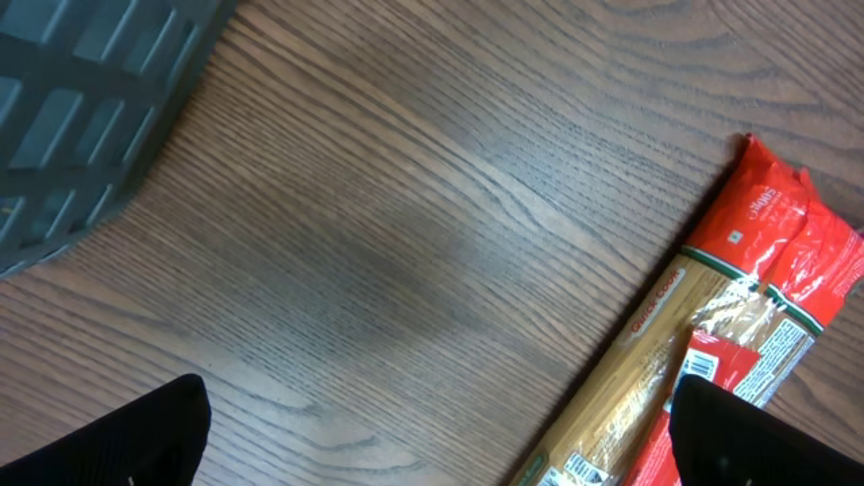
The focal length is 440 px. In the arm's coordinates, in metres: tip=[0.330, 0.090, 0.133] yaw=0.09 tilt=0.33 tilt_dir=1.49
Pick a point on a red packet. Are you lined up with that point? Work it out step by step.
Red packet: pixel (721, 362)
Going straight down, the gripper lands at: (417, 271)
Offset right in the image ≈ 0.144 m
Offset up in the image ≈ -0.036 m
Image right, in the arm's axes = (cos(yaw), sin(yaw)) = (cos(0.09), sin(0.09)) = (0.996, 0.090)
Image up, in the arm's axes = (-sin(yaw), cos(yaw)) = (-0.090, 0.996)
Move = offset right × image right + offset up × image up = 0.144 × (0.996, 0.090) + (-0.036) × (-0.090, 0.996) = (0.147, -0.023) m
New position = tip + move = (0.330, 0.090) + (0.147, -0.023) = (0.477, 0.067) m
Distance to move = √(0.147² + (-0.023)²) = 0.149 m
Lined up (within 0.02 m)? 0.149 ≥ 0.02, so no
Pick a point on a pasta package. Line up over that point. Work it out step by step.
Pasta package: pixel (758, 281)
Going straight down, the gripper lands at: (417, 271)
Offset right in the image ≈ 0.163 m
Offset up in the image ≈ 0.002 m
Image right, in the arm's axes = (cos(yaw), sin(yaw)) = (cos(0.09), sin(0.09)) = (0.996, 0.090)
Image up, in the arm's axes = (-sin(yaw), cos(yaw)) = (-0.090, 0.996)
Move = offset right × image right + offset up × image up = 0.163 × (0.996, 0.090) + 0.002 × (-0.090, 0.996) = (0.162, 0.017) m
New position = tip + move = (0.330, 0.090) + (0.162, 0.017) = (0.492, 0.107) m
Distance to move = √(0.162² + 0.017²) = 0.163 m
Already lined up (within 0.02 m)? 0.163 ≥ 0.02, so no
